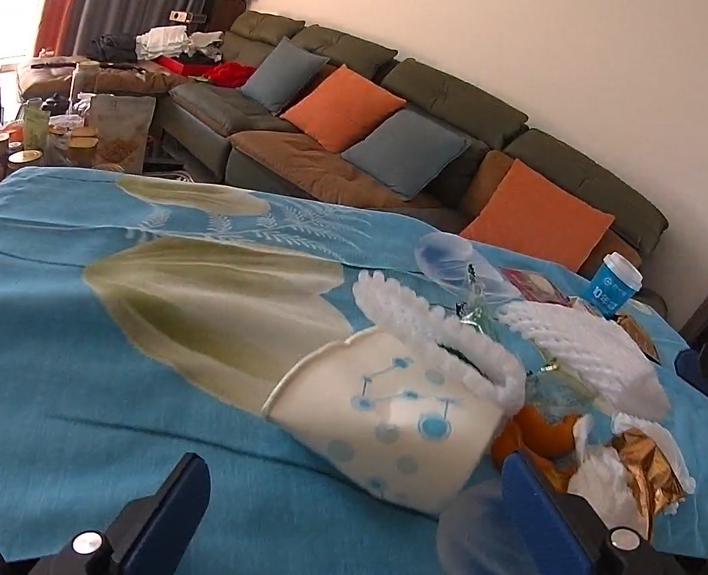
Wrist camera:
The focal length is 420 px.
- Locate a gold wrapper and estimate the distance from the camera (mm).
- <647, 474>, 181 millimeters
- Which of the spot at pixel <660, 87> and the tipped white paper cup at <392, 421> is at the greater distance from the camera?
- The spot at pixel <660, 87>
